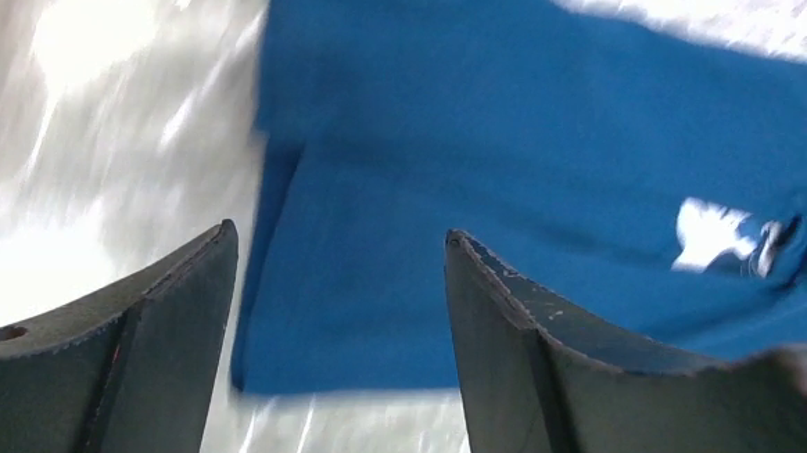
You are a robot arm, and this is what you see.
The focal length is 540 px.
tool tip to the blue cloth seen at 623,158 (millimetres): 234
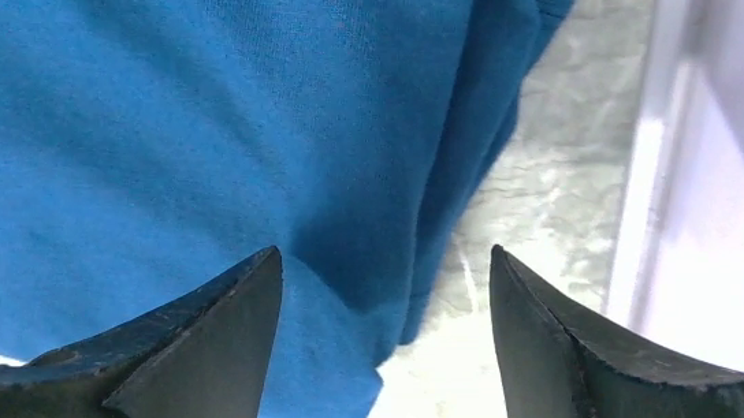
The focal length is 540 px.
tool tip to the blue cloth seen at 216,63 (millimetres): 66
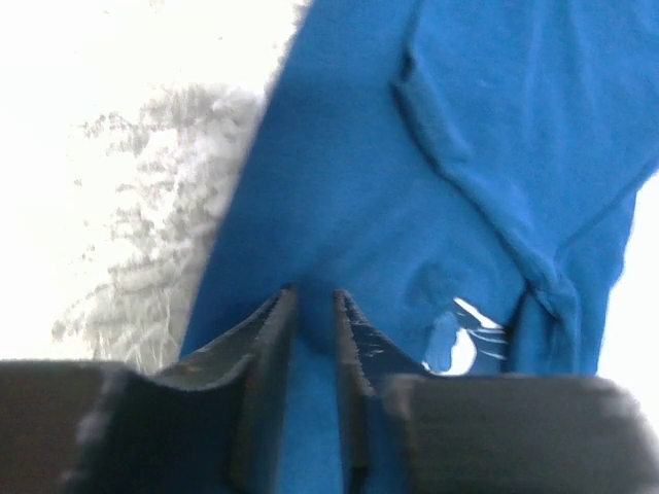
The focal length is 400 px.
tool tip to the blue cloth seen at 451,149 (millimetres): 80
